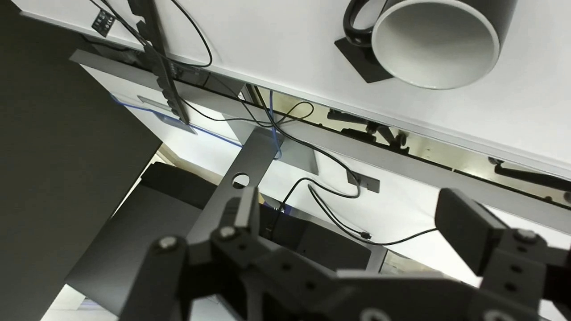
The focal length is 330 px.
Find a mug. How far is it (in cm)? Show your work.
Position in the image: (437, 44)
Edges: (353, 44), (502, 44)
Apparent span = 502 - 353 = 149 px
Actual span ≈ 11.1 cm
Distance from the camera = focal length · actual span / apparent span = 330 · 11.1 / 149 = 24.6 cm
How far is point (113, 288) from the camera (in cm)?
73.5
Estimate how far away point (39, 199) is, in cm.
109.2
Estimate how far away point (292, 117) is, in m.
0.697
